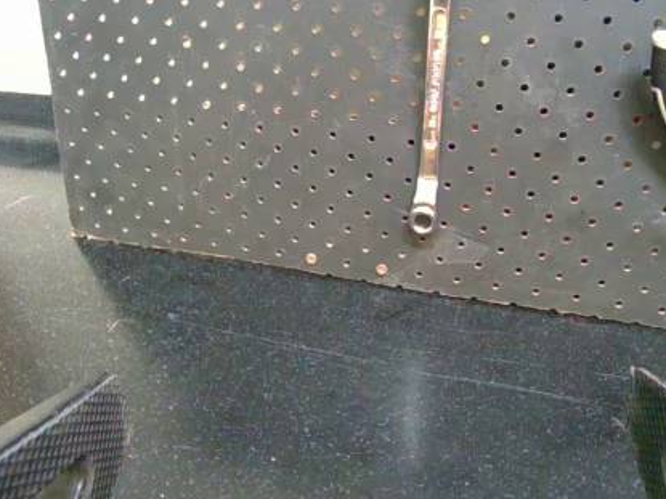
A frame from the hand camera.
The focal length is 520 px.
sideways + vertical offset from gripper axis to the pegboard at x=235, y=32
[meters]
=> 0.103 left and 0.027 up
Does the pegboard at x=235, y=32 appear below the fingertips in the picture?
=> no
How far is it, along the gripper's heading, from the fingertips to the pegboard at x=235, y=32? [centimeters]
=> 28.0
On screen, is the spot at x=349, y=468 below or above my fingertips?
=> below
